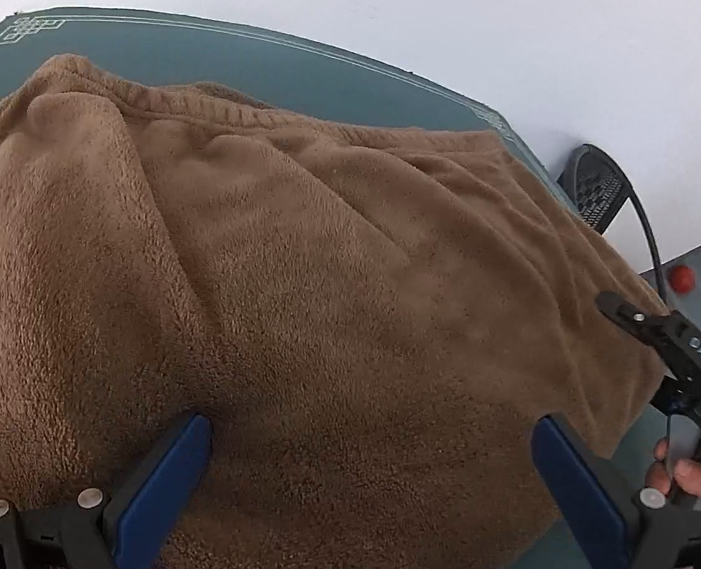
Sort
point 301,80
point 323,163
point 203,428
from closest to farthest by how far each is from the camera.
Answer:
1. point 203,428
2. point 323,163
3. point 301,80

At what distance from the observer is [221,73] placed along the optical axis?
299 mm

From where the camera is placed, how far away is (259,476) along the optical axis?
10.6 centimetres

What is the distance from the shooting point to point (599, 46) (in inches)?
18.08

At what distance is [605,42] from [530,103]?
0.638 feet

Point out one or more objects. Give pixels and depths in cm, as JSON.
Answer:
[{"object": "brown fleece garment", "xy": [265, 316], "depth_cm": 12.7}]

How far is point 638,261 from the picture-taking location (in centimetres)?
126.4

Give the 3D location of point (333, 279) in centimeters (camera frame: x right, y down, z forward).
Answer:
(-0.6, -0.2, 14.7)

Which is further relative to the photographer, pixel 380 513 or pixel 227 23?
pixel 227 23

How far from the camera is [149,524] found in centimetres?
6.5

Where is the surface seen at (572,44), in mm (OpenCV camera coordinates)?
(358, -406, 462)

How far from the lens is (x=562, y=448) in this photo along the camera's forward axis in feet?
0.268

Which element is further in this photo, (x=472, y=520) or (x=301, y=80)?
(x=301, y=80)

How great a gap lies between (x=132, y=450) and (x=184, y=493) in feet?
0.065

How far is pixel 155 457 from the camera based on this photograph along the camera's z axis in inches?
3.11

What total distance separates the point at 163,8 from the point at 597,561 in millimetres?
557

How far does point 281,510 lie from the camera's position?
0.101m

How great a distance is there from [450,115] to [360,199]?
35.2 centimetres
